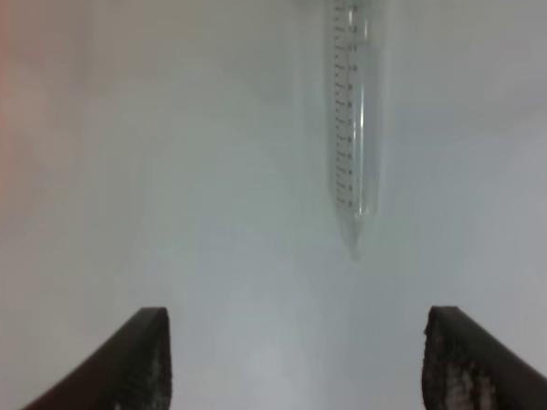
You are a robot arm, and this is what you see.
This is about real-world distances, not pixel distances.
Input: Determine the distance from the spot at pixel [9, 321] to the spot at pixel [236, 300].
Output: 4.2 inches
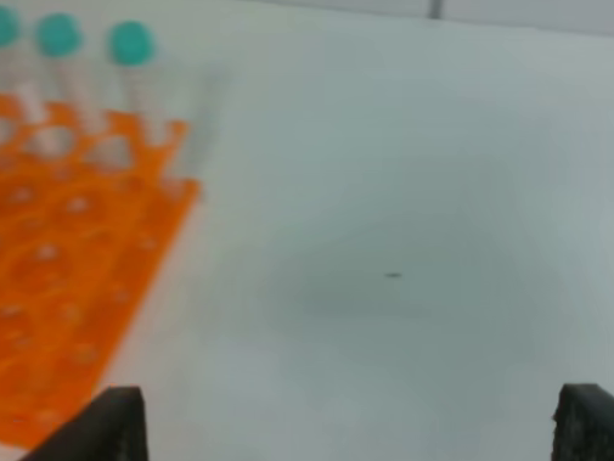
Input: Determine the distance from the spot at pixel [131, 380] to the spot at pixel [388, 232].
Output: 6.1 inches
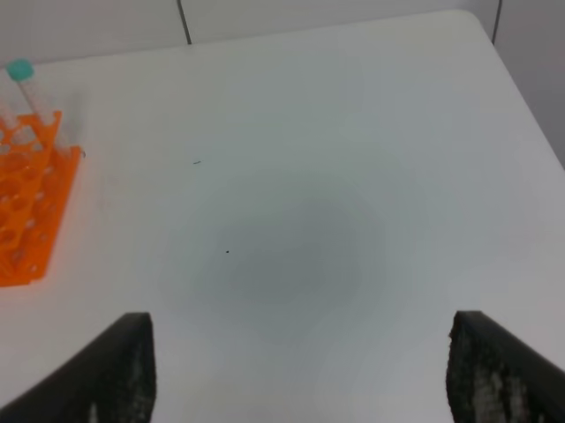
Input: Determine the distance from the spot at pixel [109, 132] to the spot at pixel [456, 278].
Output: 15.4 inches
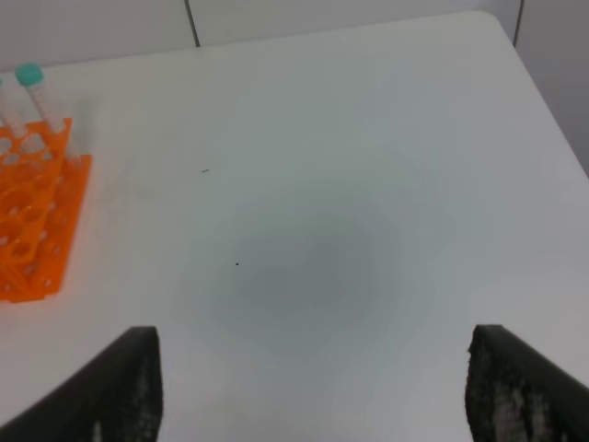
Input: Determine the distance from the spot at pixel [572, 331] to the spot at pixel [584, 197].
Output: 5.2 inches
